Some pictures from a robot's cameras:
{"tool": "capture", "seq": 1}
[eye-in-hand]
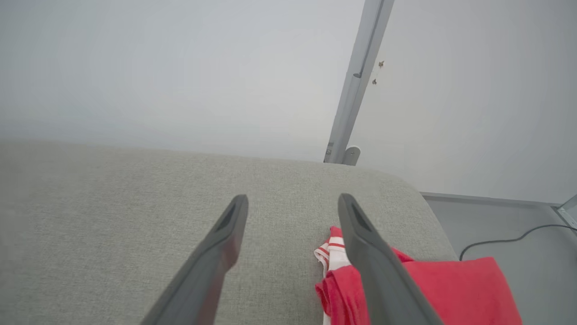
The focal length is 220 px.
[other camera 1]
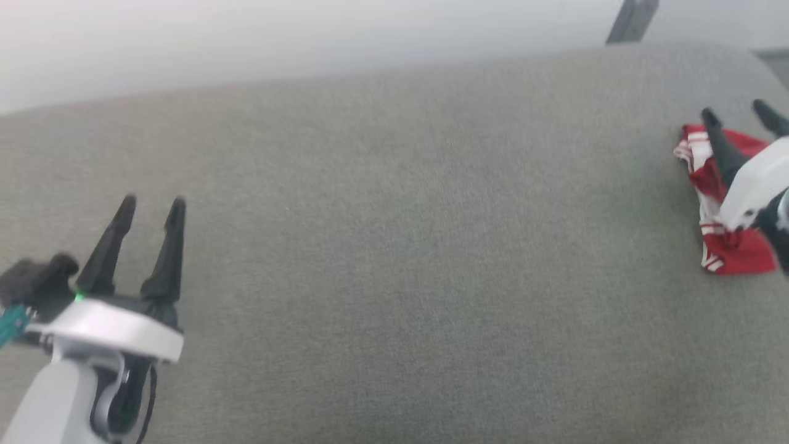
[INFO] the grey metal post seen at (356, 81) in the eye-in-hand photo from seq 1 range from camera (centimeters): 53.0
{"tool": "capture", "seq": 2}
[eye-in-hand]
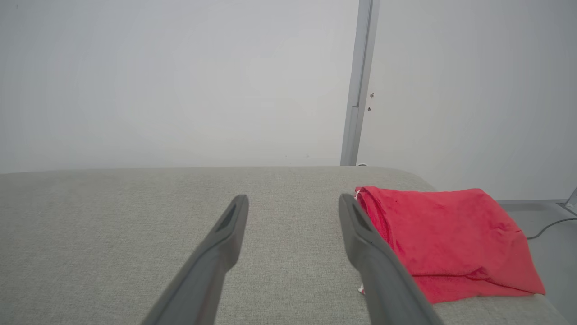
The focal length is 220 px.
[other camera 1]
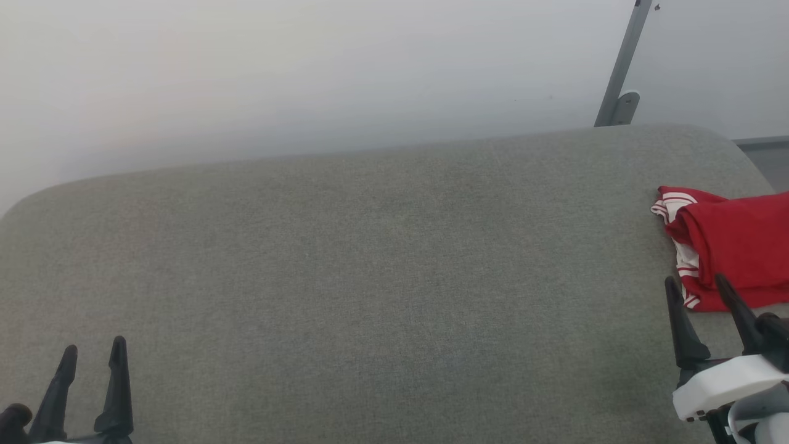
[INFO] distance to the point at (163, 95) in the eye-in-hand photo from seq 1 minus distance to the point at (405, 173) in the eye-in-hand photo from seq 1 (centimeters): -29.1
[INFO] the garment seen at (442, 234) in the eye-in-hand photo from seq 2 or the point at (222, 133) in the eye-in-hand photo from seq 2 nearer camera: garment seen at (442, 234) in the eye-in-hand photo from seq 2
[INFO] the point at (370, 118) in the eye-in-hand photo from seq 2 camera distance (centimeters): 69.9
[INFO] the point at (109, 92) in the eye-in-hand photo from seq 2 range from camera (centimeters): 55.5
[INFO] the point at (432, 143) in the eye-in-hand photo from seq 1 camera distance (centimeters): 67.3
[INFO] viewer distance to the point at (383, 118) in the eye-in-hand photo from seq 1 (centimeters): 60.6
